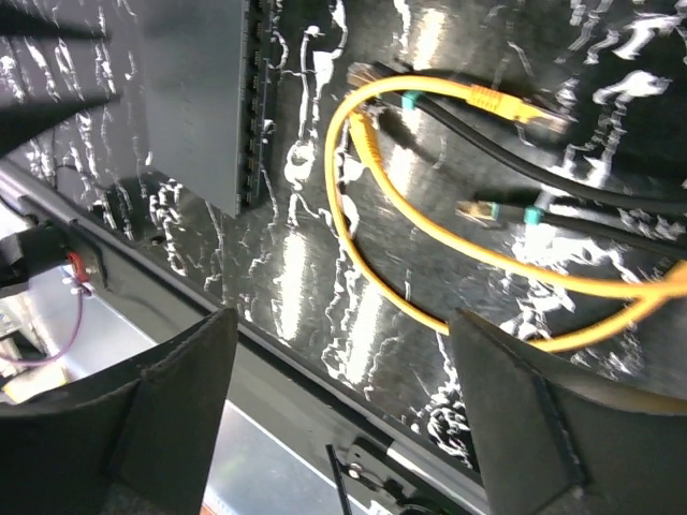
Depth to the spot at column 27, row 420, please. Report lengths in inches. The spot at column 27, row 420 sits about 2.0 inches away.
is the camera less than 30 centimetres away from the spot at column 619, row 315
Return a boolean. True
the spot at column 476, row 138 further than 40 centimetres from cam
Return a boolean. False
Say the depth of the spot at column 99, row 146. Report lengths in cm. Close to 43.7 centimetres.
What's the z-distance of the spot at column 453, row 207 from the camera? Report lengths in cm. Depth: 24.0 centimetres.
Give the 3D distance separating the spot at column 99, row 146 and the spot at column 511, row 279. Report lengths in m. approx 0.427 metres
